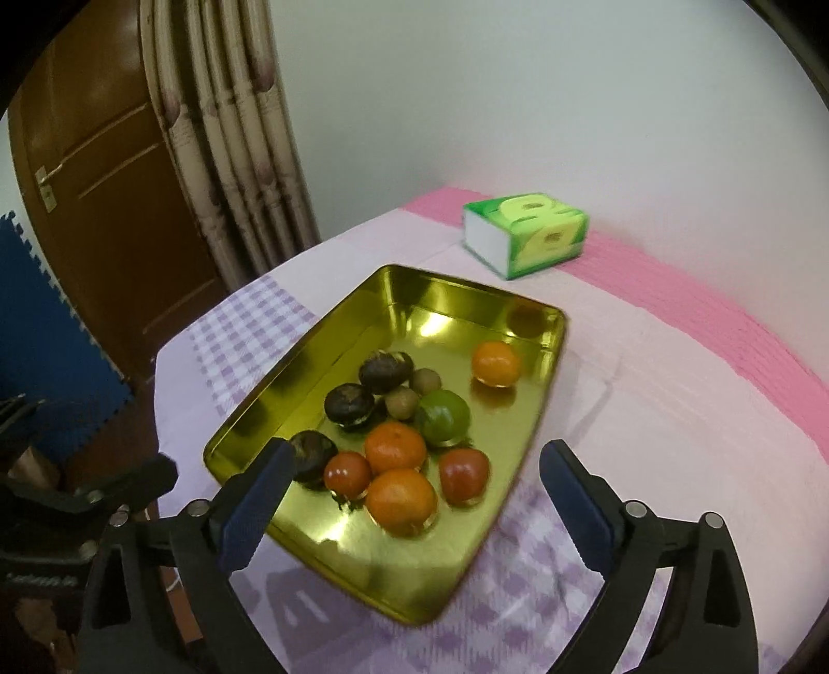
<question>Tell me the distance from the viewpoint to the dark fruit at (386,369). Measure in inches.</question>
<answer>9 in</answer>
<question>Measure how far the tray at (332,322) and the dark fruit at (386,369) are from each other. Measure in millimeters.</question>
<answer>70 mm</answer>
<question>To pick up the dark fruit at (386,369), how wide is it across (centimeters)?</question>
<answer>4 cm</answer>
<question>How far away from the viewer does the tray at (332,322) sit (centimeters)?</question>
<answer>26 cm</answer>
